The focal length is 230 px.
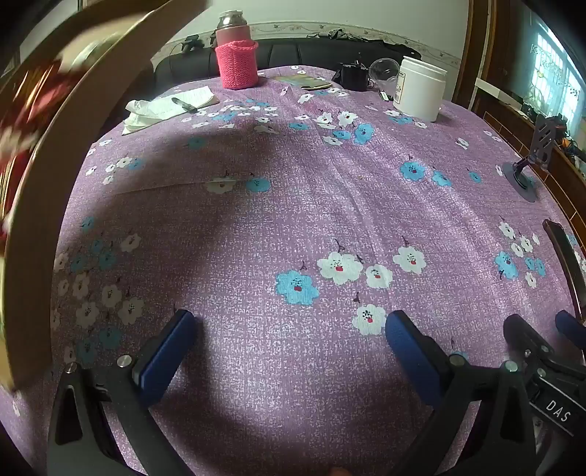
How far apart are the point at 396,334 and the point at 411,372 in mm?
22

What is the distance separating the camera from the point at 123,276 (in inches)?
4.79

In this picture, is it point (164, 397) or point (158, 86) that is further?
point (158, 86)

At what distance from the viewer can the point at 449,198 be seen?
5.85 inches

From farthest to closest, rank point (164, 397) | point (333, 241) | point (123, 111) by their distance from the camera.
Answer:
point (123, 111), point (333, 241), point (164, 397)

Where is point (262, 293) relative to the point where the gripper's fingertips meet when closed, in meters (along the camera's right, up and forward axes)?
(-0.015, 0.009, -0.012)

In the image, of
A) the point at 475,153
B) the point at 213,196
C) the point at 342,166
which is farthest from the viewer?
the point at 475,153

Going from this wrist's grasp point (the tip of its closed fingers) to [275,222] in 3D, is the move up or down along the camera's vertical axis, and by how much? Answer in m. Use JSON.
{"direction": "up", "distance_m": 0.050}

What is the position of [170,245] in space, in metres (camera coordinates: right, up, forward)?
(-0.082, 0.001, 0.138)

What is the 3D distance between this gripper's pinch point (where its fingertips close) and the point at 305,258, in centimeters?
2.9

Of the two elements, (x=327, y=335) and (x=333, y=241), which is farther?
(x=333, y=241)

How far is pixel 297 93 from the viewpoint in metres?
0.285

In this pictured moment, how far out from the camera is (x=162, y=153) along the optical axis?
0.212 meters

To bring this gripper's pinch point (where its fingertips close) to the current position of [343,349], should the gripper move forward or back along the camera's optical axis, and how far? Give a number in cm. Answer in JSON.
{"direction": "back", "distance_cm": 3.0}

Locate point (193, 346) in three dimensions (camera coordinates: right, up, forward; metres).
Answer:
(-0.050, -0.051, 0.100)

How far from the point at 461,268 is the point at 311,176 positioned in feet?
0.444

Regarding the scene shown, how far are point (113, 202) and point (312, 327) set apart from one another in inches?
8.25

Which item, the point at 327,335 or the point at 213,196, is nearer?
the point at 327,335

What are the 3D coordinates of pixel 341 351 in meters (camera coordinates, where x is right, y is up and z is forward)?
(0.025, -0.052, 0.100)

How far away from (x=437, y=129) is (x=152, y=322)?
413mm

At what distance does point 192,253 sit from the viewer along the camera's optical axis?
13.4 cm

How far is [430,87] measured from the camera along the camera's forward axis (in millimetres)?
232

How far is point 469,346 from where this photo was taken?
3.68 inches

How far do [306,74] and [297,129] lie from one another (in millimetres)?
313

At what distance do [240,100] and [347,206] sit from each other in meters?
0.288

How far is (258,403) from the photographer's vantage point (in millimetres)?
85

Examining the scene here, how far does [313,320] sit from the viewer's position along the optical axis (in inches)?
4.34
